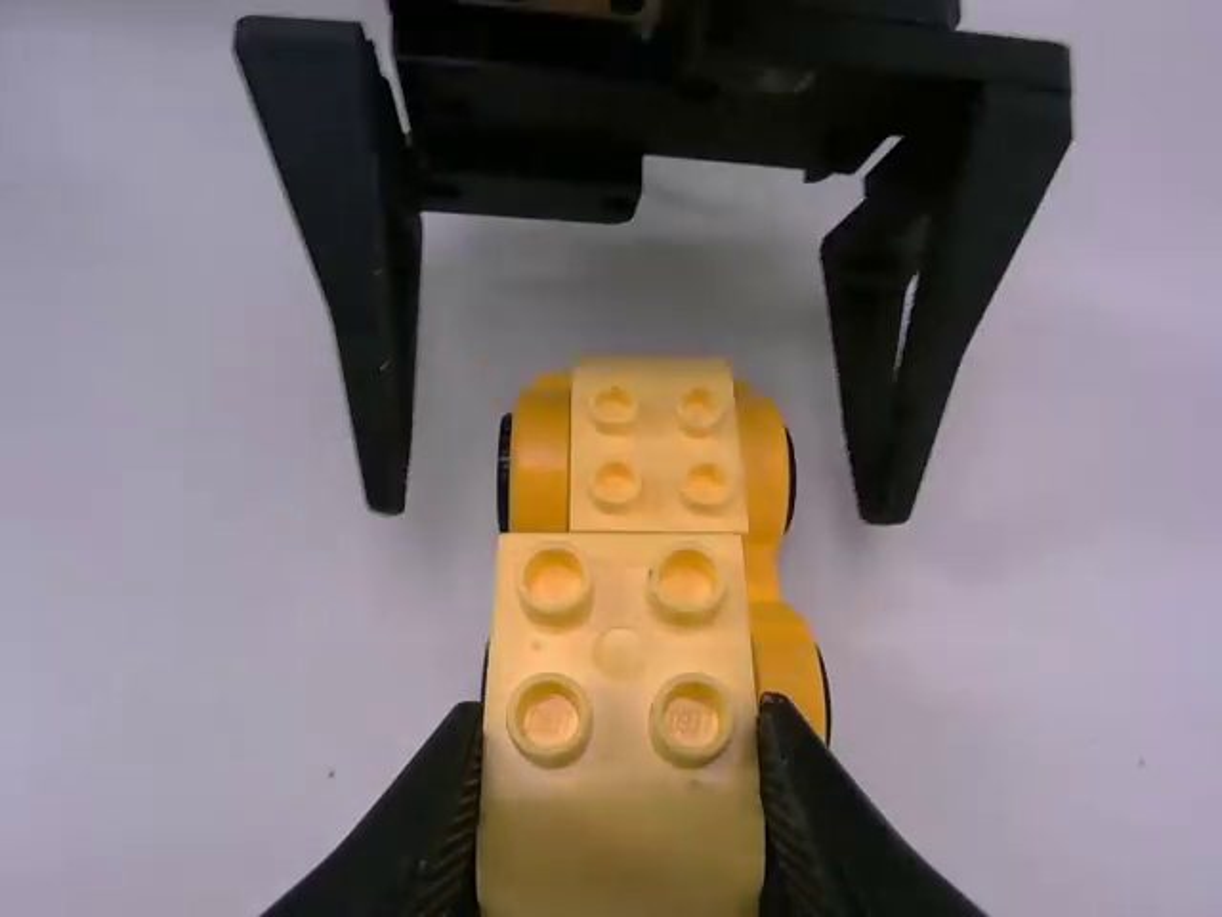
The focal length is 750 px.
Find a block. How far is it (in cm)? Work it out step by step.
Location: (621, 768)
Opposite edges: (485, 725), (753, 725)
Apparent size = 753 - 485 = 268 px
Actual size: about 3.1 cm
Depth = focal length * actual size / apparent size = 750 * 3.1 / 268 = 8.7 cm
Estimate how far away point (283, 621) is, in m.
0.159
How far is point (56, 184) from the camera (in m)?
0.217
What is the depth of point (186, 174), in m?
0.222
